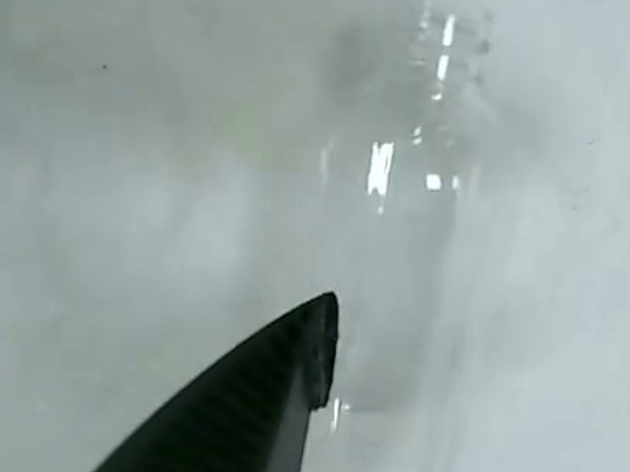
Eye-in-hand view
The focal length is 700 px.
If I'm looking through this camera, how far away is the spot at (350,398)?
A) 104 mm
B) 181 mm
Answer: B) 181 mm
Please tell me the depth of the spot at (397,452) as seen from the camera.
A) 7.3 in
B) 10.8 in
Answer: A) 7.3 in
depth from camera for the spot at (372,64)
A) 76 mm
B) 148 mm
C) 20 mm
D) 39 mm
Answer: B) 148 mm
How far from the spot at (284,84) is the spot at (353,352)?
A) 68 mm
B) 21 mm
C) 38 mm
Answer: A) 68 mm
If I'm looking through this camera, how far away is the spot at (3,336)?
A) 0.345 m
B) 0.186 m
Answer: B) 0.186 m
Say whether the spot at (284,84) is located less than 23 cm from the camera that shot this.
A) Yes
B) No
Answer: A) Yes
